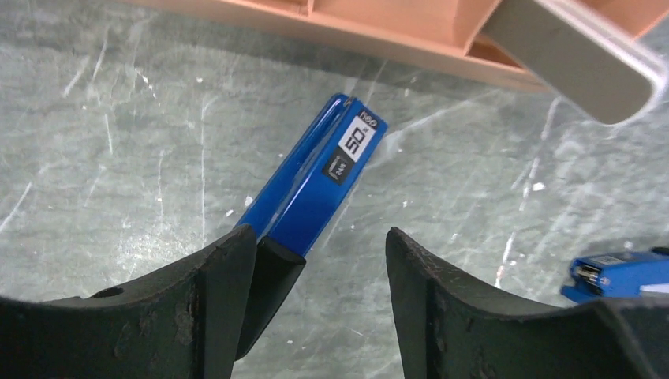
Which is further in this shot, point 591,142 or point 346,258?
point 591,142

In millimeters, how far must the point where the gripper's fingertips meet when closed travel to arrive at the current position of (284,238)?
22

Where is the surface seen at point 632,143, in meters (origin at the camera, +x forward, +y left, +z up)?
(0.258, -0.229, 0.037)

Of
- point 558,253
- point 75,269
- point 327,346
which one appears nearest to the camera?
point 75,269

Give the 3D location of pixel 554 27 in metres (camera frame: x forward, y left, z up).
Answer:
(0.158, -0.103, 0.077)

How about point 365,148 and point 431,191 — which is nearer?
point 365,148

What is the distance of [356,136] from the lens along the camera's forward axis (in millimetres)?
172

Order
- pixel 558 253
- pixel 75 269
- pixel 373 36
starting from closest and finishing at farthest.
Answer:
pixel 373 36, pixel 75 269, pixel 558 253

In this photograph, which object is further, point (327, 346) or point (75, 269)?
point (327, 346)

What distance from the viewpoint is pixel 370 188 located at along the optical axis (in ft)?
0.714

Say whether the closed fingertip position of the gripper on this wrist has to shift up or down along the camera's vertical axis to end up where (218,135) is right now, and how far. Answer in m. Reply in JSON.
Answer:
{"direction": "up", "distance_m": 0.049}

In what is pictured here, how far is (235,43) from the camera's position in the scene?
182 mm

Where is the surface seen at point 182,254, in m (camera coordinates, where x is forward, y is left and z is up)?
(0.200, 0.089, -0.037)

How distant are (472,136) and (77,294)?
259mm

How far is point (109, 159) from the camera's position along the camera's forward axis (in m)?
0.180

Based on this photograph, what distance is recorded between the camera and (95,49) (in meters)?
0.168

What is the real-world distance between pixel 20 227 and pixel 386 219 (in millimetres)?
206

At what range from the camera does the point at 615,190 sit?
26.5cm

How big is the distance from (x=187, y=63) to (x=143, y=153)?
54 mm

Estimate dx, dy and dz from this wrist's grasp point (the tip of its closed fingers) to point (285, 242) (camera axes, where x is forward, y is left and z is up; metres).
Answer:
(0.013, 0.017, -0.006)

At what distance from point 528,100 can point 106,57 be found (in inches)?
10.02

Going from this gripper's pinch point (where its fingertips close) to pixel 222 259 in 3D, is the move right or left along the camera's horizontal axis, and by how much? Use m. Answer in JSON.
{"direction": "left", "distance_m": 0.027}

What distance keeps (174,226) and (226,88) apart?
0.084m

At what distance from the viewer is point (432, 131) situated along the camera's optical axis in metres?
0.219

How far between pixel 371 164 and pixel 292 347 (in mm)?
134

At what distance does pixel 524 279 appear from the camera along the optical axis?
0.264 m

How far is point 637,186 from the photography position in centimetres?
26.9
